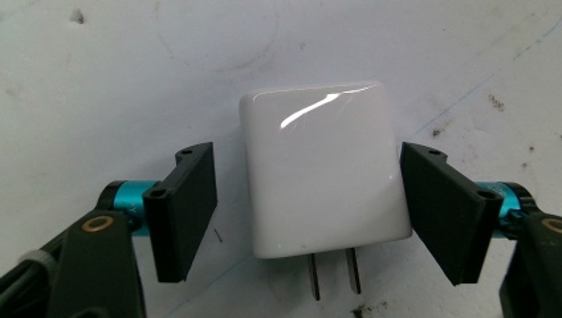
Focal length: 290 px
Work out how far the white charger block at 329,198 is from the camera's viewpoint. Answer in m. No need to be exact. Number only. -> 0.08
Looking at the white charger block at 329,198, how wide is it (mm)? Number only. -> 42
